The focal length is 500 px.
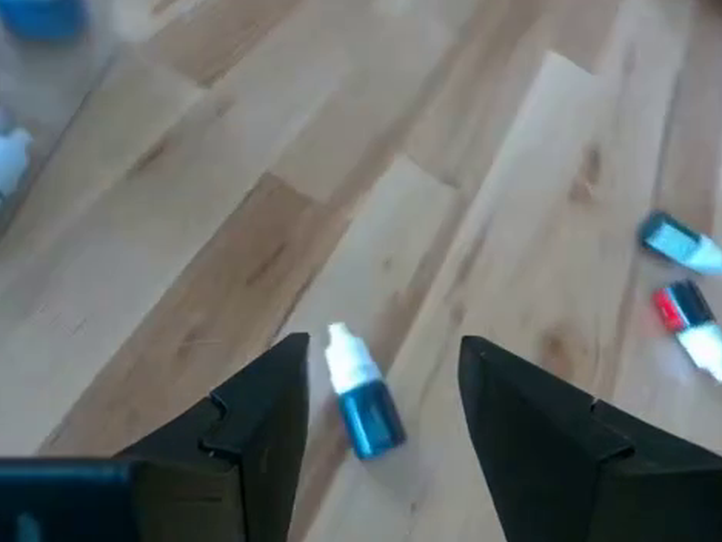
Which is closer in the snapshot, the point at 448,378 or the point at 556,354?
the point at 448,378

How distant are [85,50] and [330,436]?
198 mm

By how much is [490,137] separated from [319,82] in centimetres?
9.6

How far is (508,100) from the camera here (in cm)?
28.8

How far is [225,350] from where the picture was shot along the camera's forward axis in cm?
18.4

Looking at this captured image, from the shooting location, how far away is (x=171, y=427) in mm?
63

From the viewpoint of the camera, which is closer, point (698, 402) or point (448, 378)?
point (448, 378)

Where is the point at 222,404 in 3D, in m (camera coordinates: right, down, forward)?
(-0.020, 0.019, 0.071)

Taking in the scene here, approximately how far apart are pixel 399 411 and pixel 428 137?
0.140 m

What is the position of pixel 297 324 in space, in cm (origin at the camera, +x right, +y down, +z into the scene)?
(-2.5, 2.1, 19.7)

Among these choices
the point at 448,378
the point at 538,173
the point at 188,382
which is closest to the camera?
the point at 188,382

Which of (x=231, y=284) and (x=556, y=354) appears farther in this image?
(x=556, y=354)

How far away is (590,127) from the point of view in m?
0.301

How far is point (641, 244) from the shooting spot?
272 millimetres

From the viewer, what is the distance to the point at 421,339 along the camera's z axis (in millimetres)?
210

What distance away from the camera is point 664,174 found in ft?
0.994

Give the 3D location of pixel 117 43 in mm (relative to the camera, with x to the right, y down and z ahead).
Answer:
(-112, -104, 225)

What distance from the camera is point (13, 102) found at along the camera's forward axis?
0.651ft

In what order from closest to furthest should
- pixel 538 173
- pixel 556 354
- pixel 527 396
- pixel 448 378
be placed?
pixel 527 396, pixel 448 378, pixel 556 354, pixel 538 173

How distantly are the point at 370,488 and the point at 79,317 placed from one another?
4.76 inches

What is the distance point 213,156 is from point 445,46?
0.158 m

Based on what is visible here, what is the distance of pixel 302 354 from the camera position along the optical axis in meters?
0.093

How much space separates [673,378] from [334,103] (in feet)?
0.696
